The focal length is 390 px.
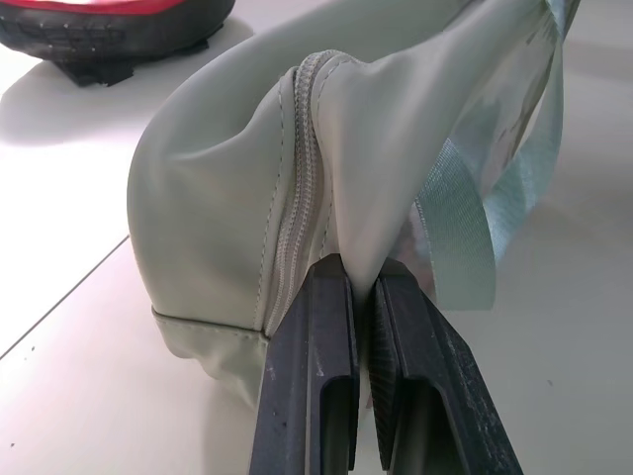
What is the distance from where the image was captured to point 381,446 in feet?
0.235

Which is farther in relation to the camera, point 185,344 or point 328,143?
point 185,344

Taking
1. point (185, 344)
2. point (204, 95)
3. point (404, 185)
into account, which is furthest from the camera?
point (185, 344)

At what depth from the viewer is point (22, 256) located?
0.258 m

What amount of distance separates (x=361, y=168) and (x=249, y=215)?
3.6cm

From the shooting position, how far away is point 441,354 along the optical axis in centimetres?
6.4

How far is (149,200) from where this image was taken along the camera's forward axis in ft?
0.362

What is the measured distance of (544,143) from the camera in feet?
0.637

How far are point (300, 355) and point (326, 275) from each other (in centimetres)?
2.2

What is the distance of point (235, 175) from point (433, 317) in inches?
2.40

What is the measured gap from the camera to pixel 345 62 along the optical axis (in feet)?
0.306

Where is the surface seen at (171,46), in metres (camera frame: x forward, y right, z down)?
(0.389, -0.146, -0.194)

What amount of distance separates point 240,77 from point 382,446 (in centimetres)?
9.9

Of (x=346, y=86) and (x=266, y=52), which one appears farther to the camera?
(x=266, y=52)

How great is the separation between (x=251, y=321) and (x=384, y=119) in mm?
73

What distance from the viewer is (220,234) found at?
4.37 inches

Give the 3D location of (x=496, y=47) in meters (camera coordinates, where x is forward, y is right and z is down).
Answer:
(0.100, 0.046, -0.049)

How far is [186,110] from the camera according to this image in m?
0.108

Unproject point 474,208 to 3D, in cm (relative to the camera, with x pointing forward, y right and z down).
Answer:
(11.7, 4.7, -0.9)

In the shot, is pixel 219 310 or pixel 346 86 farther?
pixel 219 310

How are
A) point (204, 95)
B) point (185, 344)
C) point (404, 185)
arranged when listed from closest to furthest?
point (404, 185)
point (204, 95)
point (185, 344)

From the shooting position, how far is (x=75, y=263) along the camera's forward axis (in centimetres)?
25.4
